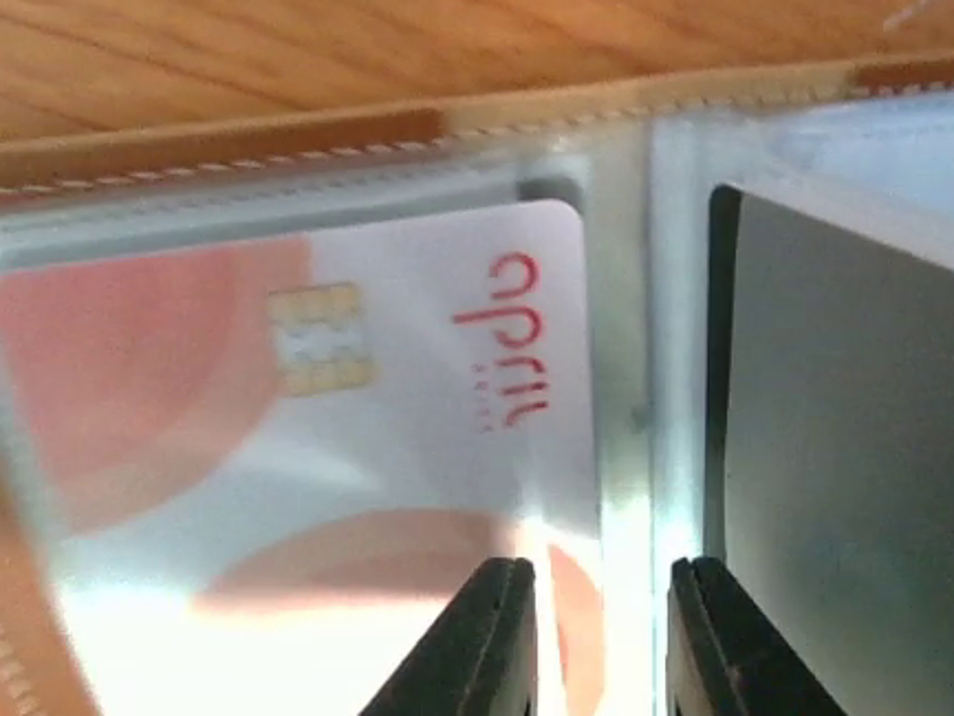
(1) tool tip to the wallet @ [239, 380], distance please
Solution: About 1.8 inches.
